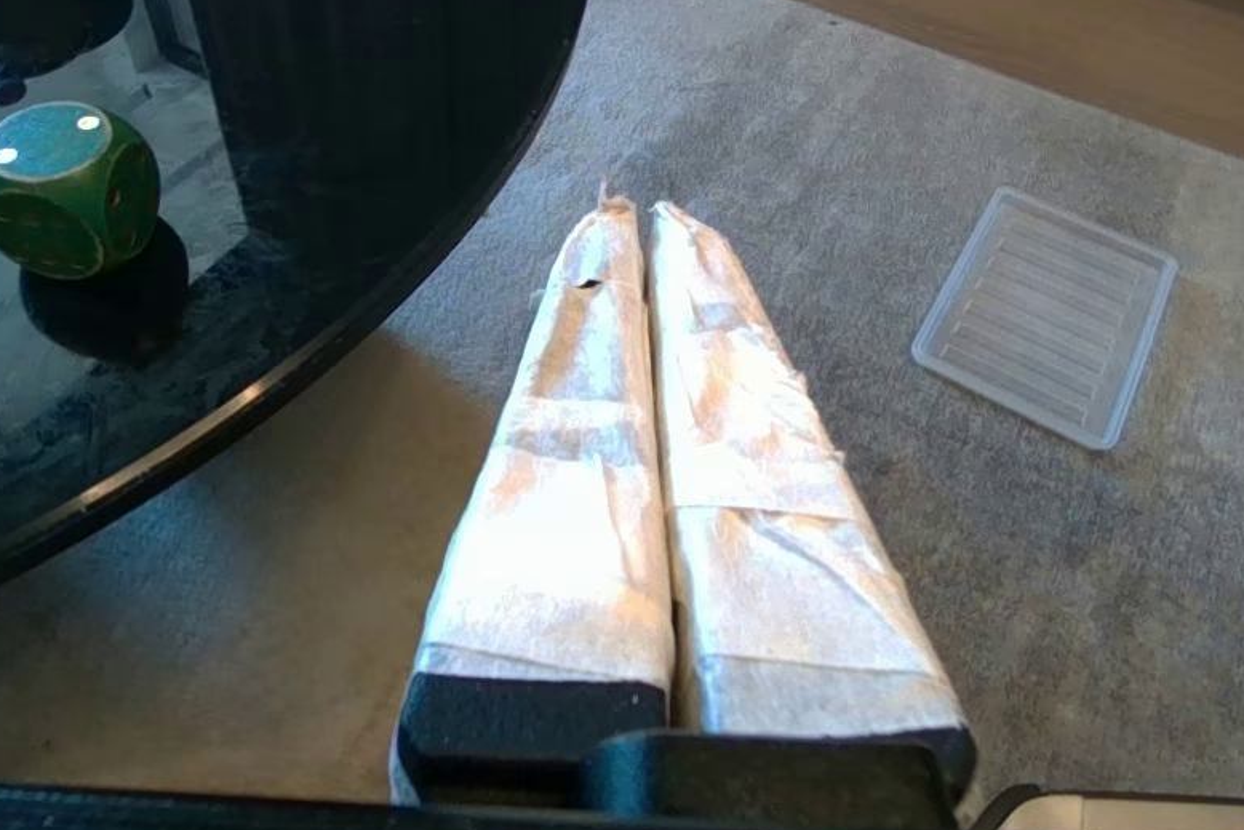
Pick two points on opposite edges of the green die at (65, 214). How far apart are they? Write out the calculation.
True span: about 6.7 cm
Edges: (65, 101), (65, 279)
Span in pixels = 279 - 101 = 178 px
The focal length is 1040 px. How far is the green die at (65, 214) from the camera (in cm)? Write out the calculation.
Distance = focal length * true span / span in pixels = 1040 * 6.7 / 178 = 39.1 cm
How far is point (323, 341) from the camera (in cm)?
38.9
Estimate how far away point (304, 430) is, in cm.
88.0
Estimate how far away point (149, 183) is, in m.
0.405
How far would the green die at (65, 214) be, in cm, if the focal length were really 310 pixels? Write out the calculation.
Distance = focal length * true span / span in pixels = 310 * 6.7 / 178 = 11.7 cm
